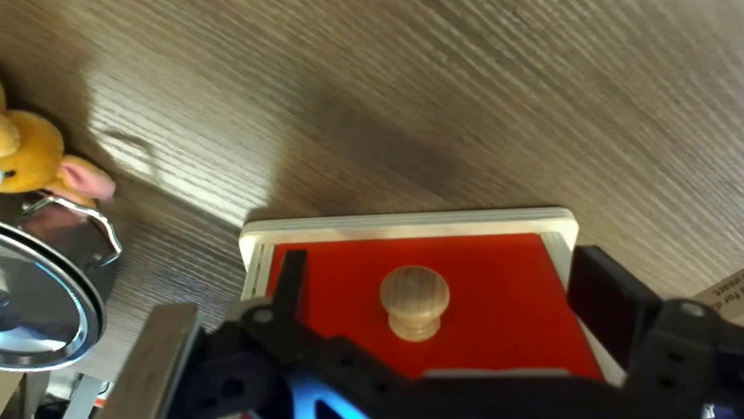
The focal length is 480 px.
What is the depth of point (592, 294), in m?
0.148
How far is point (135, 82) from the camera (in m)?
0.183
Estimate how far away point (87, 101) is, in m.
0.188
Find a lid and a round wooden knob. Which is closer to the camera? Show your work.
Lid: pixel (10, 290), depth ≈ 20.8 cm
Round wooden knob: pixel (415, 298), depth ≈ 16.7 cm
Comparison: 16.7 < 20.8
Closer to the camera: round wooden knob
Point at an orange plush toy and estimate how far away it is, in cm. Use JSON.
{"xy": [31, 149], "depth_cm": 17.5}
